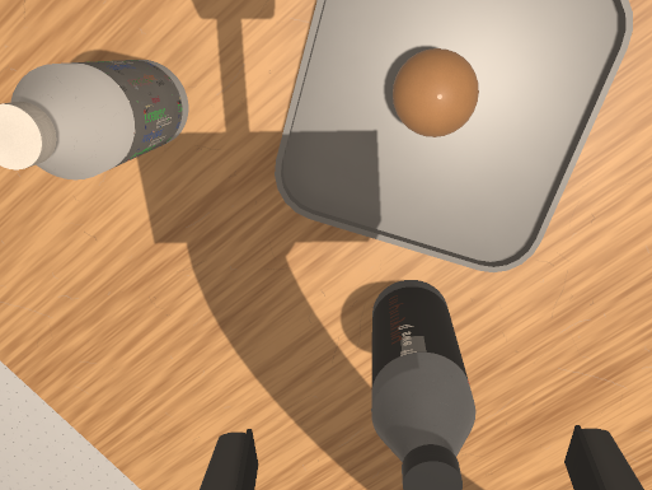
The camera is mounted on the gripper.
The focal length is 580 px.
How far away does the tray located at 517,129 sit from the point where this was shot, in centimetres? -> 41.8 cm from the camera.
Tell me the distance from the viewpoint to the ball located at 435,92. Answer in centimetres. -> Estimated at 36.1 cm.
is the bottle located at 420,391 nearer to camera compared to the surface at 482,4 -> Yep.
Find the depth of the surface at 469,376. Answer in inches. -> Looks like 19.2 in.
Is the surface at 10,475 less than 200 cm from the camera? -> Yep.
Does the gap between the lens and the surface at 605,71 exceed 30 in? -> Nope.
